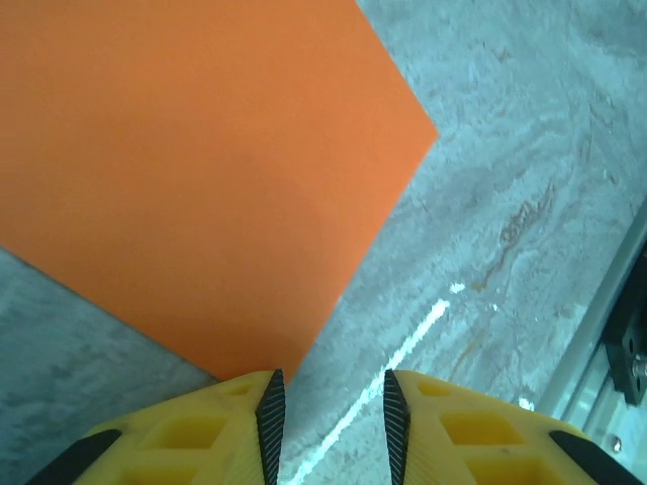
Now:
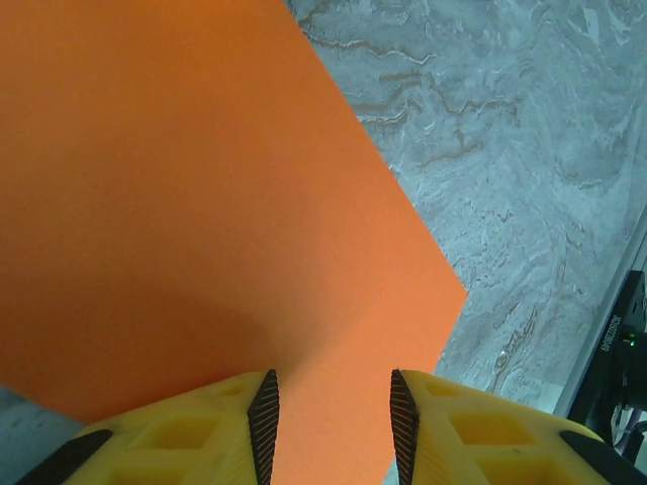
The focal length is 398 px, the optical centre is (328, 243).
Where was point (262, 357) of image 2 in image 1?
moved
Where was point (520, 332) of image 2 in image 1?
[532, 206]
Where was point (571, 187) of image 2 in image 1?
[594, 48]
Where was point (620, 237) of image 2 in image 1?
out of view
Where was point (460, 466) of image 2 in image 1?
on the gripper
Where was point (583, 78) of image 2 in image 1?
out of view
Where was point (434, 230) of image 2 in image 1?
[398, 40]
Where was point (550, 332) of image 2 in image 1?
[574, 218]
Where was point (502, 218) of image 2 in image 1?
[498, 57]
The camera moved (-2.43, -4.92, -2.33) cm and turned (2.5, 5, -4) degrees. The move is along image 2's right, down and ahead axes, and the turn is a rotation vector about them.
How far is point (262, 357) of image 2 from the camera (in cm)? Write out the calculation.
Same point in image 1: it moved, so can't triangulate
Estimated depth ≈ 9.6 cm
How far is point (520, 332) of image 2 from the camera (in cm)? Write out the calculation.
Same point in image 1: (532, 206)
Lens distortion: small
Without the rotation = (532, 206) rotated by (-2.5, -5, 4) degrees = (491, 237)
Parallax in y = 237 − 332 = -95 px
Pixels from centre = 237 − 243 = -6 px
Depth = (focal length × move down − pixels from centre × move ahead) ÷ parallax = (398 × (-4.92) − (-6) × (-2.33)) ÷ (-95) = (-1958.16 − 13.98) ÷ (-95) = -1972.14 ÷ (-95) = 20.8 cm
